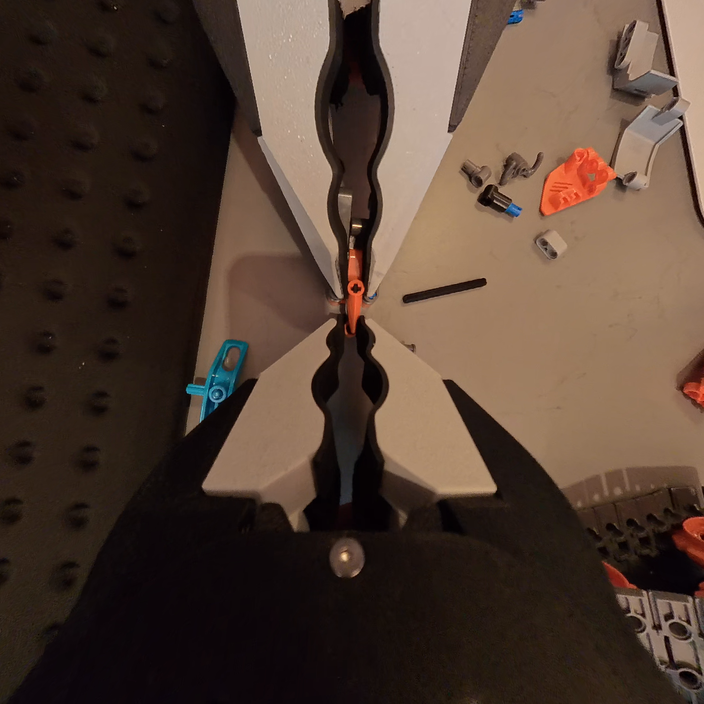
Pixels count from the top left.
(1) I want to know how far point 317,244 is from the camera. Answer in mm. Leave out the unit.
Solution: 118
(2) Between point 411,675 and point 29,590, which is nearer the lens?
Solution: point 411,675
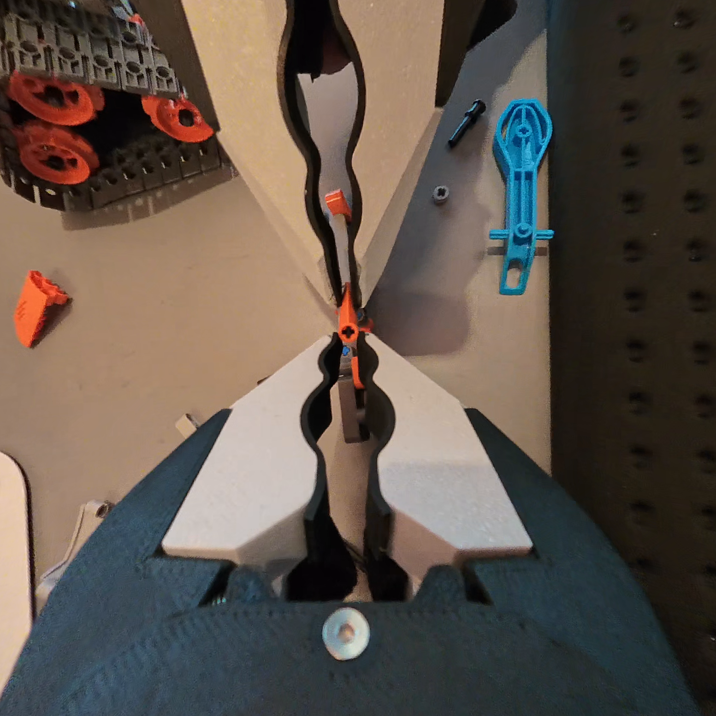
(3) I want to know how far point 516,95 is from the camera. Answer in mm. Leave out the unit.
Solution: 204
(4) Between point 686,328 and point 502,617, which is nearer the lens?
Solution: point 502,617
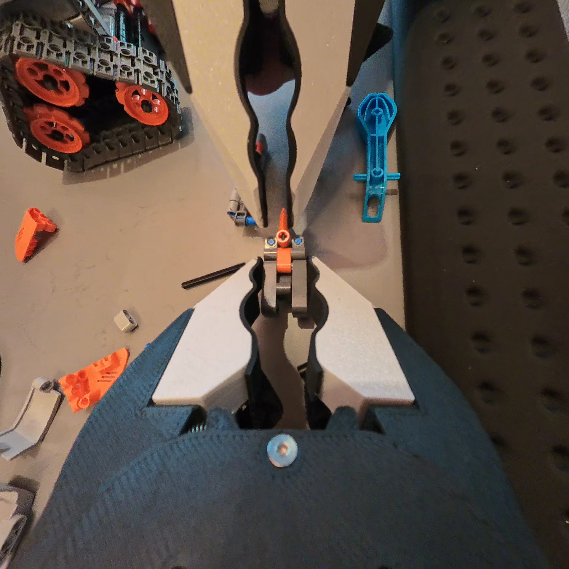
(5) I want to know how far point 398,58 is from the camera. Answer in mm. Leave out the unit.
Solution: 172
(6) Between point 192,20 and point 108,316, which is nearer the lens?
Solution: point 192,20
